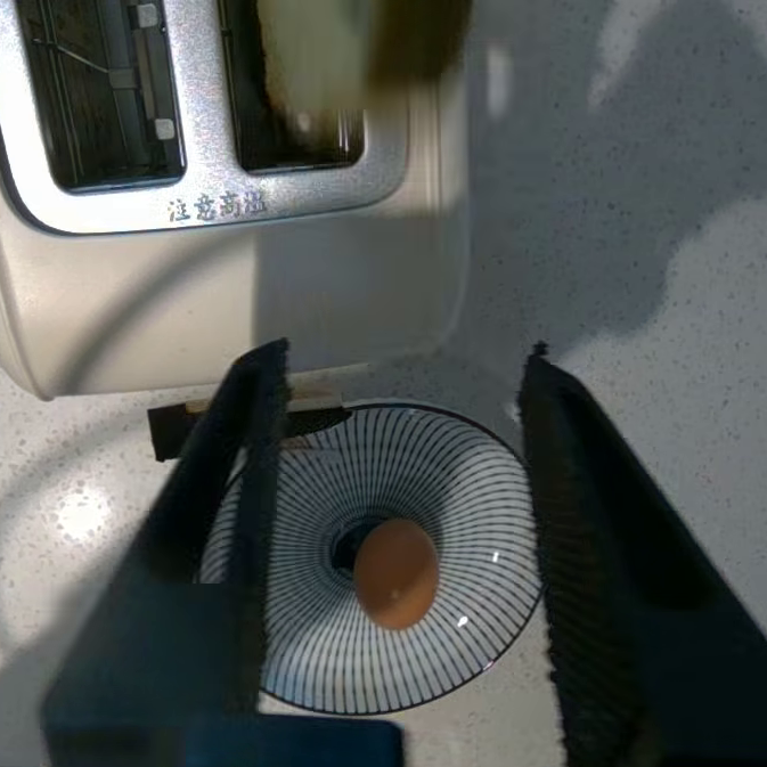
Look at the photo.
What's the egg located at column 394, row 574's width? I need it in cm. About 4.0 centimeters.
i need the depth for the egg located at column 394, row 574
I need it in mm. About 343 millimeters.
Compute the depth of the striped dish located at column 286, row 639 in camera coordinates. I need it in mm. About 378 millimeters.
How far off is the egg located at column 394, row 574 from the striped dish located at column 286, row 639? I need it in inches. About 3.0 inches.
